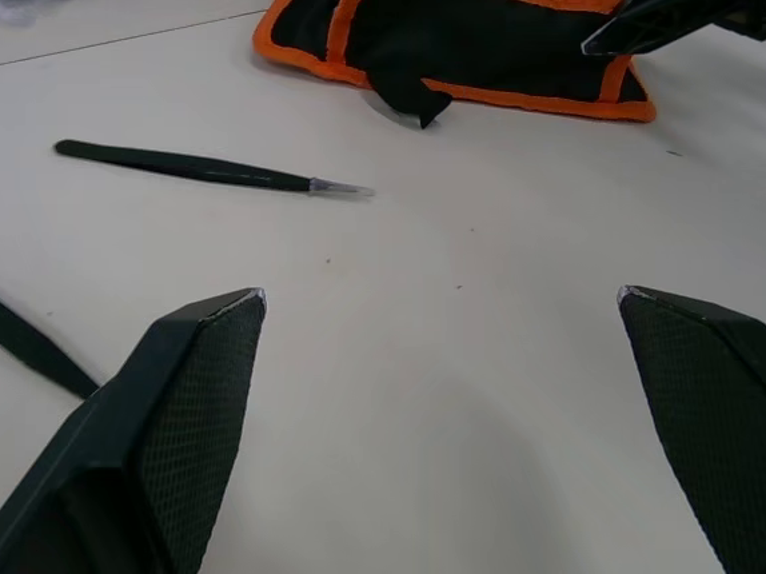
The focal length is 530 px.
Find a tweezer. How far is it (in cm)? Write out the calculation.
Location: (195, 167)
Edges: (55, 144), (366, 196)
Span in the image = sqrt((366 - 55)^2 + (196 - 144)^2) = 315 px
True span ≈ 12.6 cm
Distance from the camera = focal length * true span / span in the image = 530 * 12.6 / 315 = 21.2 cm
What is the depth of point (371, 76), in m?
0.26
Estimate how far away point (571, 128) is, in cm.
26.1
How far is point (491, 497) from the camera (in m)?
0.13
